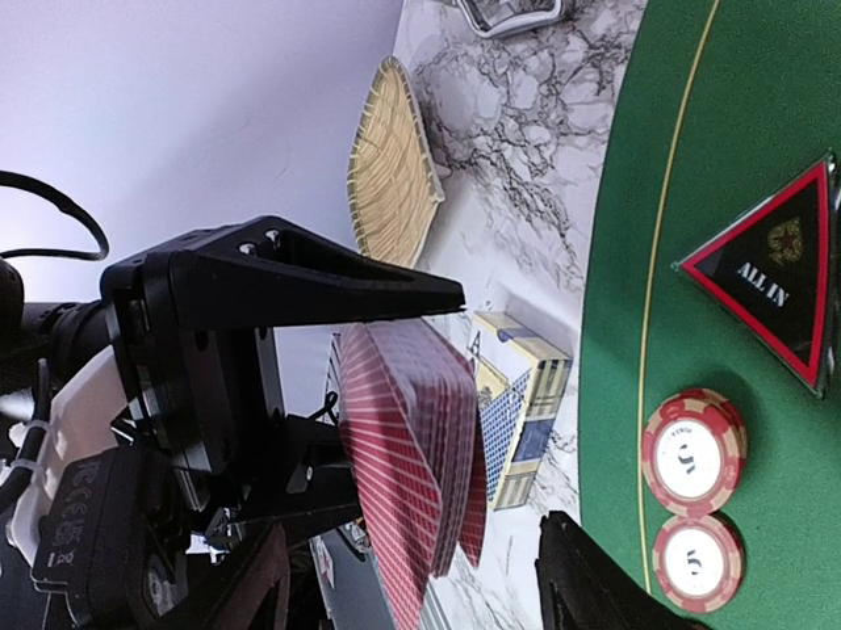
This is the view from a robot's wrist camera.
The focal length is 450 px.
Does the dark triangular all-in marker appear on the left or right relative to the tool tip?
right

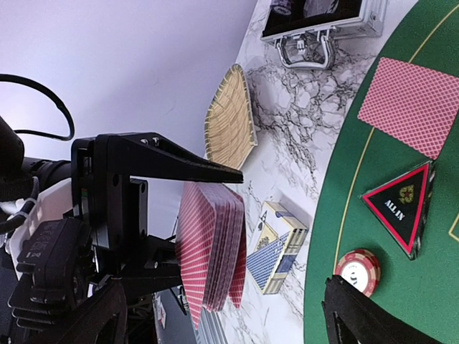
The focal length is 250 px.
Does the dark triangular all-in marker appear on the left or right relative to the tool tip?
right

